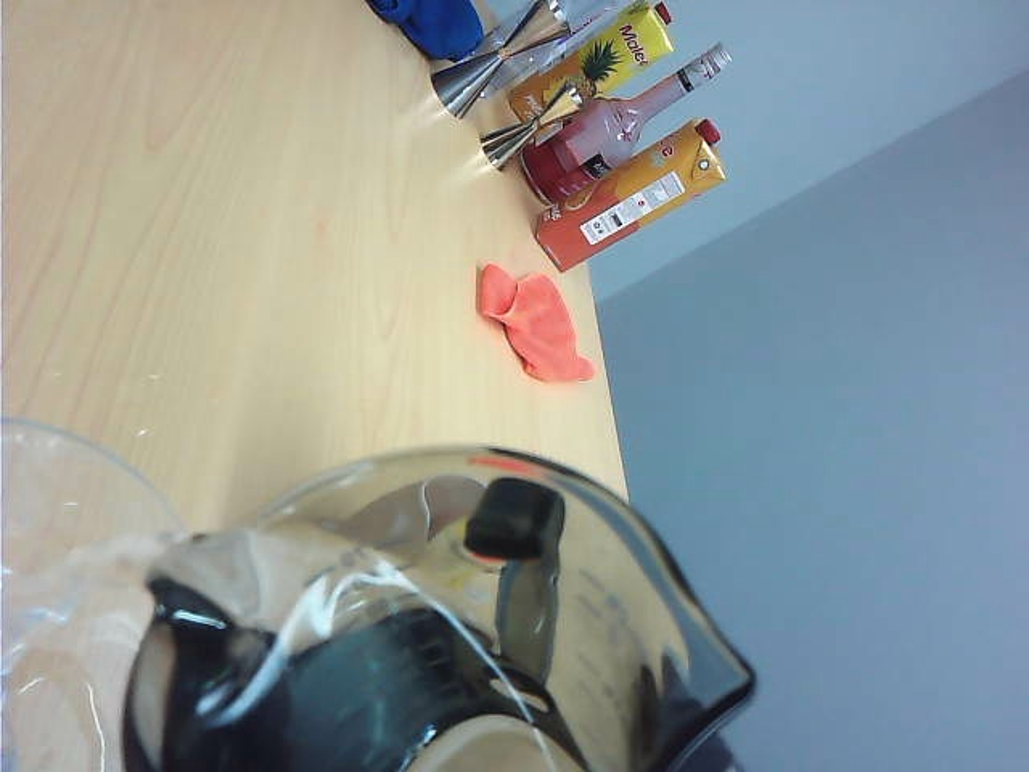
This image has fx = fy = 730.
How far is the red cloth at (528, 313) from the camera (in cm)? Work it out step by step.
Actual span: about 16.6 cm
Opposite edges: (490, 264), (581, 381)
Span in the image = sqrt((581 - 490)^2 + (381 - 264)^2) = 148 px
Distance = focal length * actual span / span in the image = 730 * 16.6 / 148 = 81.9 cm
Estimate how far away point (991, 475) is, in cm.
155.1
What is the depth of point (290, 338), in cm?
47.0
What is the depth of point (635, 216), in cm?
88.4
